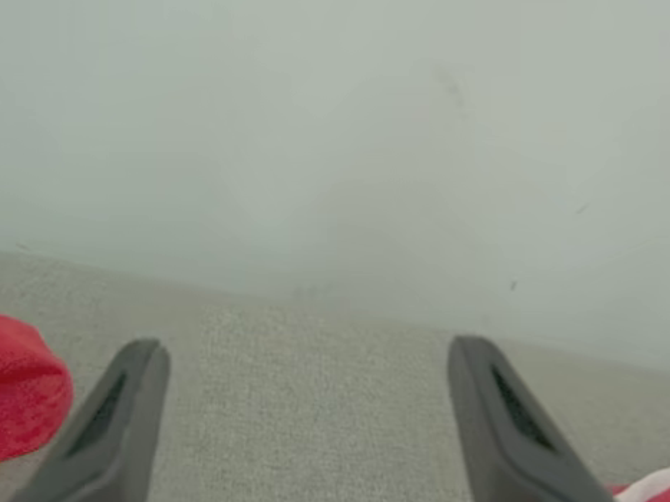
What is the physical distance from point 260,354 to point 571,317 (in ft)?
1.550

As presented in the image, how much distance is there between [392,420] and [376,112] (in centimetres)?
34.4

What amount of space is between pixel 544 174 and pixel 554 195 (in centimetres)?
2.5

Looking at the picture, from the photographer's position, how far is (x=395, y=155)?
627 millimetres

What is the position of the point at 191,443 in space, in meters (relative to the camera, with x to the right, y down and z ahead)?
(-0.058, 0.079, 0.277)

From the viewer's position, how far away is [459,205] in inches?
25.82

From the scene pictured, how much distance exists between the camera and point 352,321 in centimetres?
41.5

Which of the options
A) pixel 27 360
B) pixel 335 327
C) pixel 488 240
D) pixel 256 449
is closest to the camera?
pixel 27 360

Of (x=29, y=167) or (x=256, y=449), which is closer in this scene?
(x=256, y=449)

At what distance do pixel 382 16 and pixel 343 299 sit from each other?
26.3cm

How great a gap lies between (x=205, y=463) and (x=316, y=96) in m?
0.391

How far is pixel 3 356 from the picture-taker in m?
0.242

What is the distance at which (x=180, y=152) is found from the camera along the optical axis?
609 millimetres

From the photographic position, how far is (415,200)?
0.649 metres

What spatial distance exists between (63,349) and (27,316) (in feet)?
0.107

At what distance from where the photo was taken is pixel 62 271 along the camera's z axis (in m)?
0.383

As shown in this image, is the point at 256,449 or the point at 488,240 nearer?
the point at 256,449

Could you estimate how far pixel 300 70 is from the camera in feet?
1.915

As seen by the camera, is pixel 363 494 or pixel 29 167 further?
pixel 29 167

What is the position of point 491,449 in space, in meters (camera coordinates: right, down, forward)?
(0.019, 0.024, 0.082)

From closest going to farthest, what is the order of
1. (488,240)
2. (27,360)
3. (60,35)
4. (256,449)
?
(27,360), (256,449), (60,35), (488,240)

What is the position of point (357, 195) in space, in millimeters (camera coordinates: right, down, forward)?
(21, -49, 641)

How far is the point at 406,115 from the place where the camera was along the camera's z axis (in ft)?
1.999
